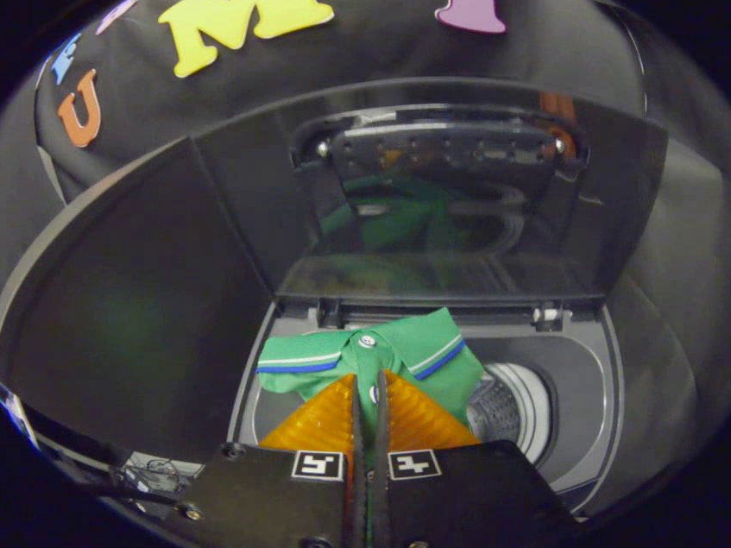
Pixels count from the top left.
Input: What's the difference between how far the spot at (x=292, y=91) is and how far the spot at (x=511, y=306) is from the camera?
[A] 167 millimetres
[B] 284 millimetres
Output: A
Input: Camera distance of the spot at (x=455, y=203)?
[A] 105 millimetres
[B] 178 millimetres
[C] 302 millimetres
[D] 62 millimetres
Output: B
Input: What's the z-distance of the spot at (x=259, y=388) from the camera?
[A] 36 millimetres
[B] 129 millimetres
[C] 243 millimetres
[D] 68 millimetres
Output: C
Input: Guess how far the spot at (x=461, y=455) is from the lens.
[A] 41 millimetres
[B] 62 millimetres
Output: B
